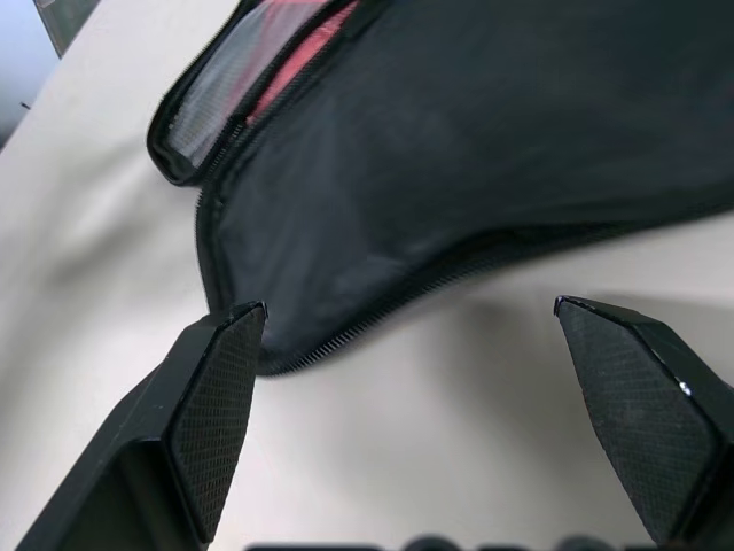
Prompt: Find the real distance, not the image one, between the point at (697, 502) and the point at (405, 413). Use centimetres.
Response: Somewhere around 7.3 centimetres.

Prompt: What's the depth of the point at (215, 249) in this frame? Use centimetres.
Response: Close to 21.5 centimetres.

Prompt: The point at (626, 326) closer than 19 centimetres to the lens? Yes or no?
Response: Yes

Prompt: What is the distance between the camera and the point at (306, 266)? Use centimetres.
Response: Estimated at 17.1 centimetres.

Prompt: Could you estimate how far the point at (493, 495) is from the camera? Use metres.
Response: About 0.104 metres from the camera.

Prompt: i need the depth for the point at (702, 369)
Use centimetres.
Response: It's roughly 6.8 centimetres from the lens.

